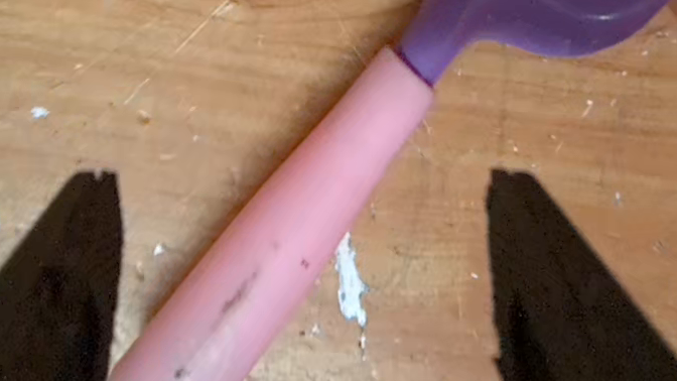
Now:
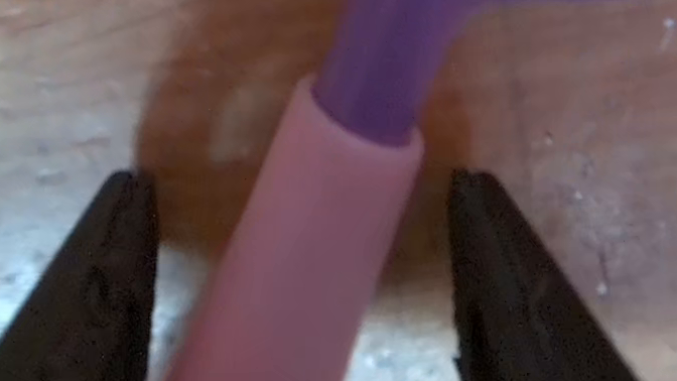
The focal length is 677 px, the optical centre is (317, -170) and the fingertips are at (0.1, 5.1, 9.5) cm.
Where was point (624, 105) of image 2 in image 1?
[558, 140]
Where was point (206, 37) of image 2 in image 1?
[351, 39]
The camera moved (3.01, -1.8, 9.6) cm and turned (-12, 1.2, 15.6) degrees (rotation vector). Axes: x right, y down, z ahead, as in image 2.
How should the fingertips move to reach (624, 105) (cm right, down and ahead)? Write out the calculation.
In image 1: (558, 140)
Lens distortion: small, but non-square pixels can throw off triangulation
Depth ≈ 9.7 cm
Right of the camera ≈ 4.4 cm
Down from the camera ≈ 3.7 cm
Offset = (right, down, depth) − fingertips = (4.4, 3.7, 9.7) − (0.1, 5.1, 9.5) = (4.3, -1.4, 0.2) cm
If I closed now, would that point be between the fingertips? maybe
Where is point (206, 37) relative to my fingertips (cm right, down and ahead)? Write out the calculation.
In image 1: (351, 39)
Lens distortion: small
With the camera's turn undone = (351, 39) rotated by (12, -1.2, -15.6) degrees = (370, -121)
Parallax in x = 370 − 206 = 164 px
Pixels from centre = 370 − 317 = 53 px
Depth = (focal length × move right − pixels from centre × move ahead) ÷ parallax = (677 × 3.01 − 53 × 9.6) ÷ 164 = (2037.77 − 508.8) ÷ 164 = 1528.97 ÷ 164 = 9.3 cm
Right of the camera ≈ -1.5 cm
Down from the camera ≈ 2.7 cm
Offset = (right, down, depth) − fingertips = (-1.5, 2.7, 9.3) − (0.1, 5.1, 9.5) = (-1.6, -2.4, -0.2) cm
If I closed now, would that point be between the fingertips? no
